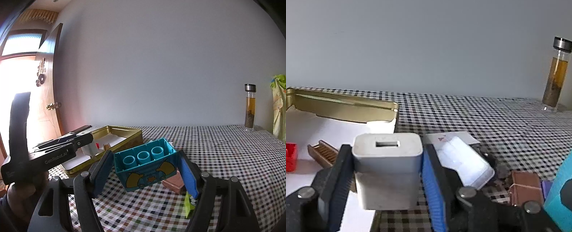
the white box at (451, 160) z distance from camera (cm) = 26
lens-to-white USB charger at (388, 173) distance (cm) = 11
point (413, 1) depth value (cm) = 46
point (492, 205) range from camera (cm) = 8
